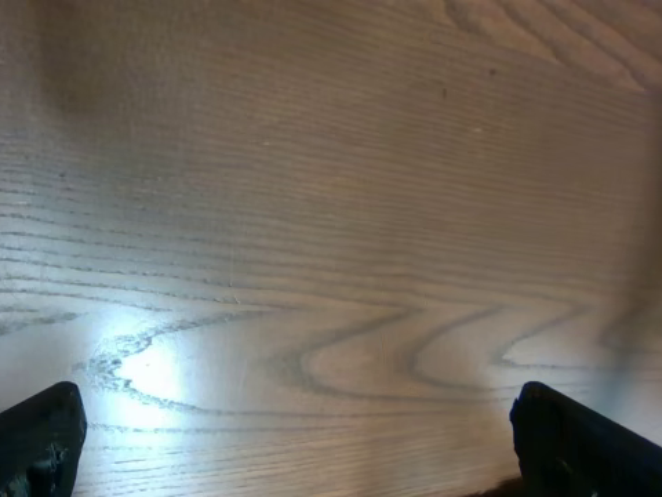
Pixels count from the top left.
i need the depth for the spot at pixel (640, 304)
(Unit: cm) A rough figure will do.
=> ~47 centimeters
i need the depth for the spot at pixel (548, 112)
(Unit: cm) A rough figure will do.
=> ~33 centimeters
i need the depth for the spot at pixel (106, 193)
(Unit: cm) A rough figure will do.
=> ~21 centimeters
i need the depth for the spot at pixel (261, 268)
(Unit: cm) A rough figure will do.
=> ~26 centimeters
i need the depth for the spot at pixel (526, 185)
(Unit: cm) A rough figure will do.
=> ~34 centimeters
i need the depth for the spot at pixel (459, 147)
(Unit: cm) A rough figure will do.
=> ~30 centimeters
